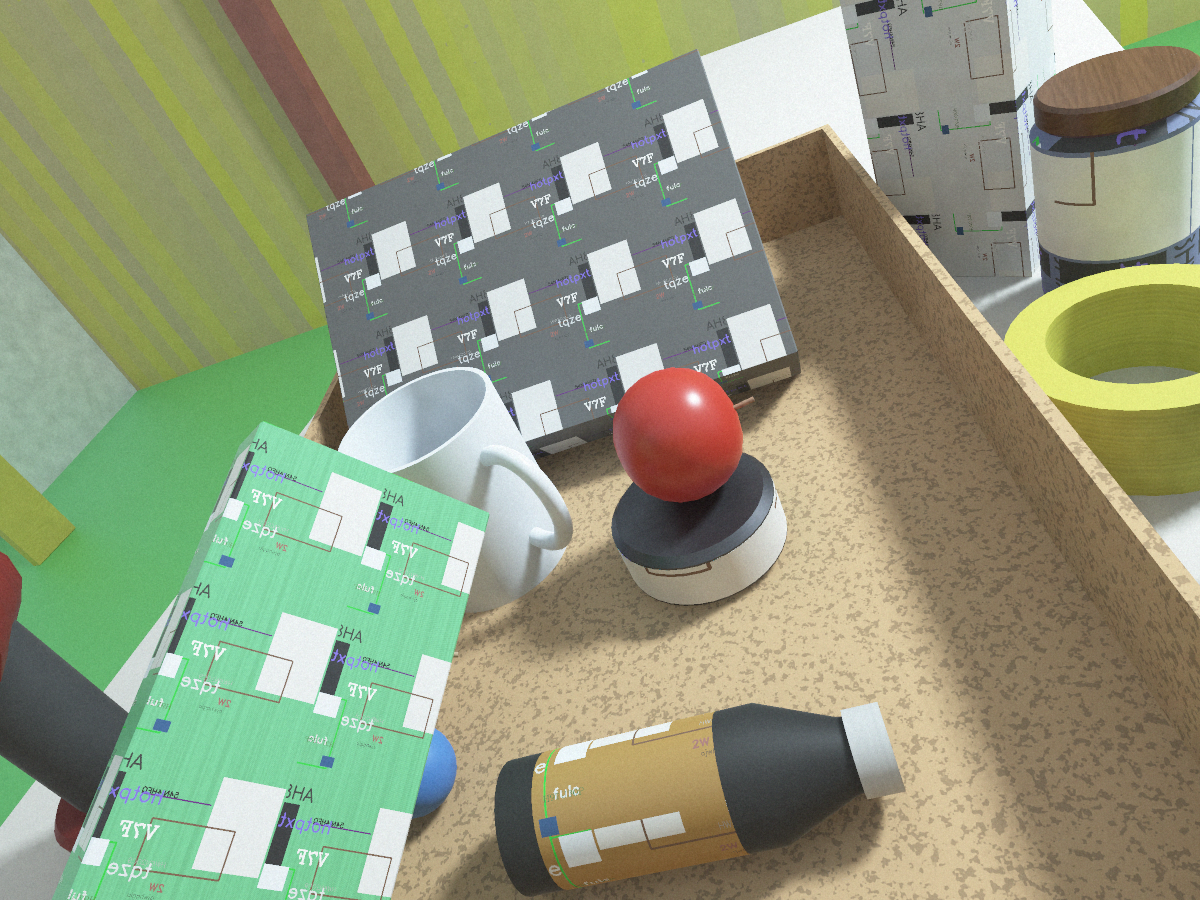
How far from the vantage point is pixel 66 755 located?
15.06 inches

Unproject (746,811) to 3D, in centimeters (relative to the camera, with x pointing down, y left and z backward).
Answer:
(12.0, -4.9, -27.3)

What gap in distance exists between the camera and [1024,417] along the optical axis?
337mm

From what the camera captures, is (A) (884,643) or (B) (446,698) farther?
(B) (446,698)

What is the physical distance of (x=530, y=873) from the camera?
29.3cm

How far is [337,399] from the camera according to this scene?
0.597 m

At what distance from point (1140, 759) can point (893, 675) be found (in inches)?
3.38

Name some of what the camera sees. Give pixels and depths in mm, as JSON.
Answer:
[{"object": "bottle", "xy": [685, 793], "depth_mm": 279}, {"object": "mug", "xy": [471, 474], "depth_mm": 413}]

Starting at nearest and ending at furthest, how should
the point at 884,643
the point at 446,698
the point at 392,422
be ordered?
the point at 884,643 < the point at 446,698 < the point at 392,422

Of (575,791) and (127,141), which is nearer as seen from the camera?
(575,791)

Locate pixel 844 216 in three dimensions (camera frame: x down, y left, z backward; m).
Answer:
(-0.185, -0.193, -0.651)

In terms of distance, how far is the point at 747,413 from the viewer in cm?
50.6

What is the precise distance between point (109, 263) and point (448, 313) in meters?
3.385

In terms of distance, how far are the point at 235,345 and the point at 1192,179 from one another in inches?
141.53

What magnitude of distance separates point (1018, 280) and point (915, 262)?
10.8 cm

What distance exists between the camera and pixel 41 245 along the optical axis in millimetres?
3258

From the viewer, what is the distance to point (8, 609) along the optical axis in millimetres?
366

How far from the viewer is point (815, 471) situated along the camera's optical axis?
0.443 metres
